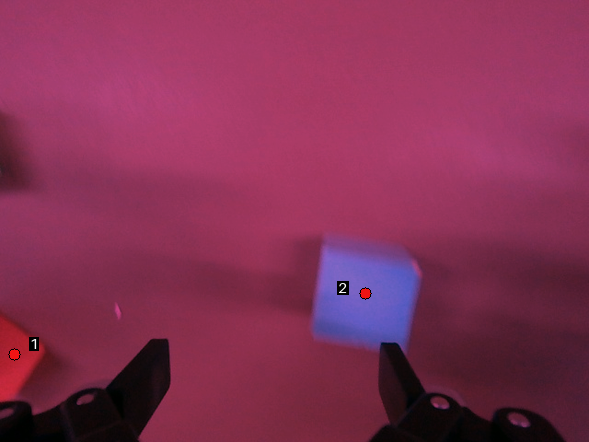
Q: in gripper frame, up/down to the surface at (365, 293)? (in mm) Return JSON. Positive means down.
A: {"down_mm": -14}
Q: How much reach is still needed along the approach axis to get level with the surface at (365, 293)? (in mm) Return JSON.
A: {"estimate_mm": 60}
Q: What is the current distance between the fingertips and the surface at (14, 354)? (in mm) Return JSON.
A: {"estimate_mm": 267}
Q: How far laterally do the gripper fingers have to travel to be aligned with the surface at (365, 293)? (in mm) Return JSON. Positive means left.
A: {"left_mm": -53}
